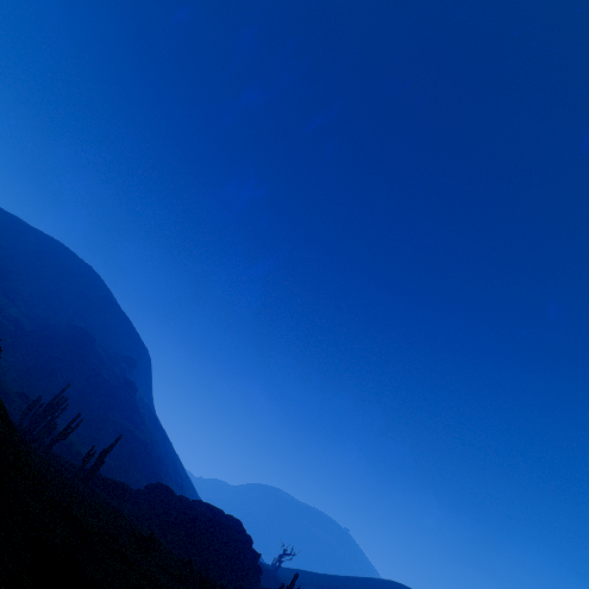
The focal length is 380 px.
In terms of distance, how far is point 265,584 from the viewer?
60847mm

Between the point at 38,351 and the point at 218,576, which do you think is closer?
the point at 218,576

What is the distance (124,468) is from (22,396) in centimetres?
2130

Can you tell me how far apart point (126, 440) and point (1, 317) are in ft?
106

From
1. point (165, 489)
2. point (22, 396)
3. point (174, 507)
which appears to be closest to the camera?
point (174, 507)

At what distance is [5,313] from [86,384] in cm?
2031

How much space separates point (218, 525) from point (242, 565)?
4.12 m

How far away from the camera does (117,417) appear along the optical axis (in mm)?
70067

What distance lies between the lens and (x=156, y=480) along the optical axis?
65.9m

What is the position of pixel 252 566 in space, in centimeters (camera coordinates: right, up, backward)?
(-369, -2404, -3217)

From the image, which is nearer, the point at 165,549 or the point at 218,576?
the point at 165,549

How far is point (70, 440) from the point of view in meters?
47.1

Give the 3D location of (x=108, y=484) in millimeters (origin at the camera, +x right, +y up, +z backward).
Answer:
(-16175, -16619, -31257)

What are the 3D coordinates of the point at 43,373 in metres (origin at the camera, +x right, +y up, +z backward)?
(-44.05, -13.83, -63.05)

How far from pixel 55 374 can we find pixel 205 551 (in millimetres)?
49655

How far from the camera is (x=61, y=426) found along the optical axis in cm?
5632

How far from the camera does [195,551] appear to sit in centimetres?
3046

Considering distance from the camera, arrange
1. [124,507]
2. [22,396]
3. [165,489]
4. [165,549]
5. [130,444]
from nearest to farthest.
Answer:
[165,549] < [124,507] < [165,489] < [22,396] < [130,444]

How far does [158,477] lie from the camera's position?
67.2 metres

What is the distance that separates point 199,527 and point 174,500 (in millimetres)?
6044

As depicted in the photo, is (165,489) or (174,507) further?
(165,489)

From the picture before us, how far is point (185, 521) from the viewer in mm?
31743

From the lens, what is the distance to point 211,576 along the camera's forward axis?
26078mm
